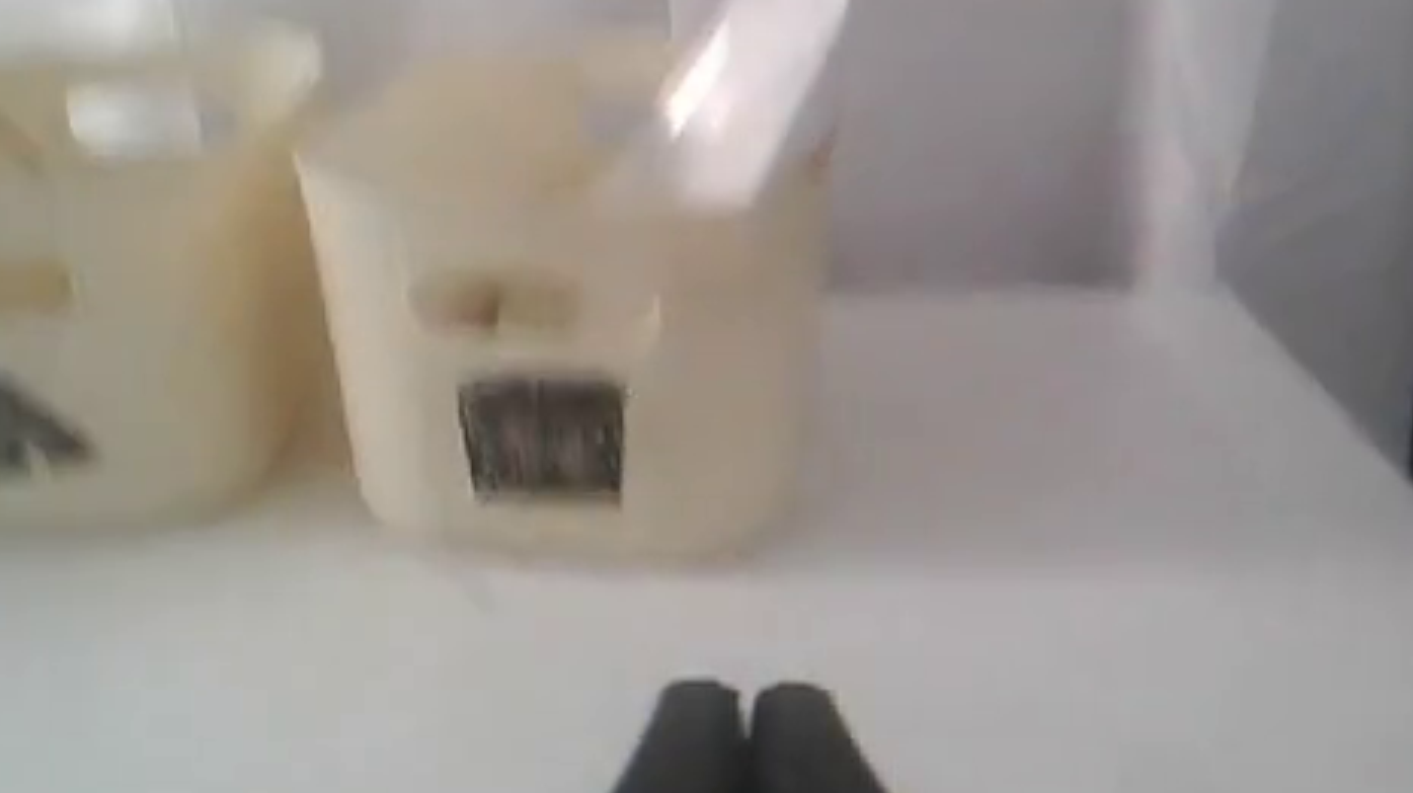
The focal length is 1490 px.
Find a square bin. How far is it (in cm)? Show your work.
Position in the image: (572, 369)
Edges: (326, 299), (818, 299)
Span in the image = 818 - 326 = 492 px
Physical span ≈ 16.2 cm
Depth = focal length · physical span / span in the image = 1490 · 16.2 / 492 = 49.1 cm
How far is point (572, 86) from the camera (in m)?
0.665
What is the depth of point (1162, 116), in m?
0.781
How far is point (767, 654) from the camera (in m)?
0.480
